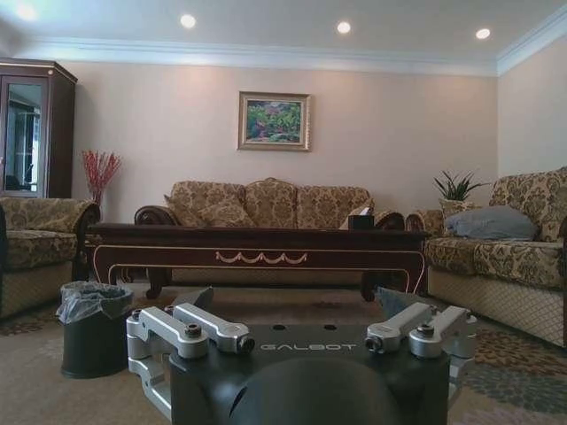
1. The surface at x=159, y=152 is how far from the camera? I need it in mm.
around 3812 mm
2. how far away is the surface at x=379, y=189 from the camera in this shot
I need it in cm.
around 390.3 cm
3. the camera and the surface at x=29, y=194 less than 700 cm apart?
yes
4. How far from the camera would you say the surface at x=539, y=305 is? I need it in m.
around 1.549 m
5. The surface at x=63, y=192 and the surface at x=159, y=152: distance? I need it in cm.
around 106.1 cm
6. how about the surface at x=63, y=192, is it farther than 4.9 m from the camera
no
